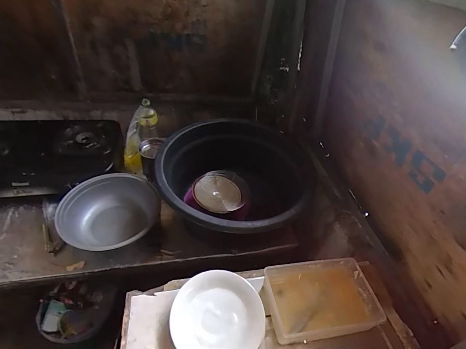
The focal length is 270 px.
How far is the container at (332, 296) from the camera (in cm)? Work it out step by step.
Edges: (269, 308), (372, 290)
Actual span ≈ 24.1 cm
Apparent span = √((372 - 269)² + (308 - 290)²) = 105 px
Depth = focal length · actual span / apparent span = 270 · 24.1 / 105 = 62.0 cm
